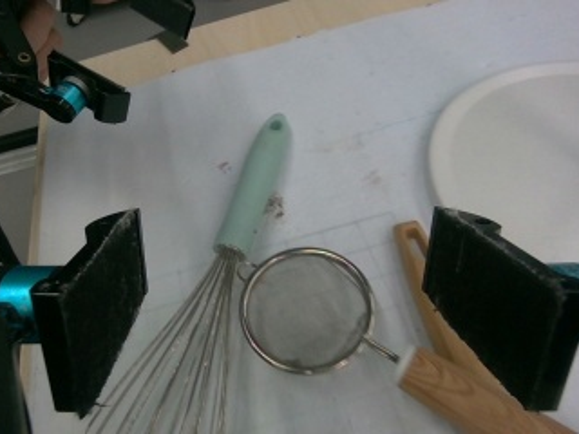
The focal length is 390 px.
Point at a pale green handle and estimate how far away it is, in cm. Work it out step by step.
Location: (259, 176)
Edges: (239, 177), (273, 190)
Size in pixels = sqrt((273 - 239)^2 + (190 - 177)^2) = 36 px
Physical size: about 2.4 cm
Distance from the camera = focal length * physical size / size in pixels = 390 * 2.4 / 36 = 26.0 cm
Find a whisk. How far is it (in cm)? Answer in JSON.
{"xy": [165, 398], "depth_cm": 21.3}
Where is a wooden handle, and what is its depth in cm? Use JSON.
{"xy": [451, 348], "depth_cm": 19.0}
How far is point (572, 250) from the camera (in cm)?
21.3
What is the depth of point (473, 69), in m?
0.315
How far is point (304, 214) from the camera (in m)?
0.264
